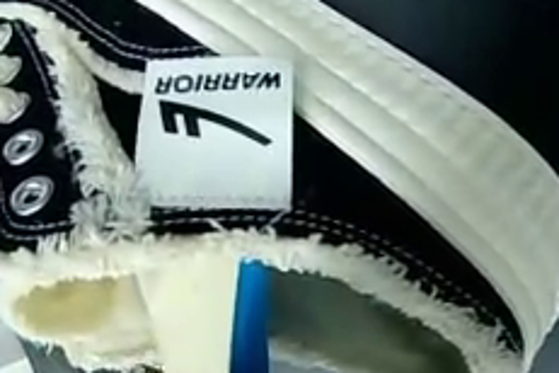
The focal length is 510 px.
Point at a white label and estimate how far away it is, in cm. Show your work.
Location: (216, 117)
Edge pixels: (139, 134), (291, 134)
Size in the image = 291 - 139 = 152 px
Actual size ~ 3.2 cm
Distance = focal length * actual size / size in the image = 510 * 3.2 / 152 = 10.7 cm
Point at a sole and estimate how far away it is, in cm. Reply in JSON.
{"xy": [458, 165], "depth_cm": 9.2}
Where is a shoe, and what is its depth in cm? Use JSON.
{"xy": [422, 253], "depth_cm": 9.4}
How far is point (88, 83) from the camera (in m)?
0.122
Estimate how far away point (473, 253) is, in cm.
9.3
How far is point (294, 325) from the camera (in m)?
0.139
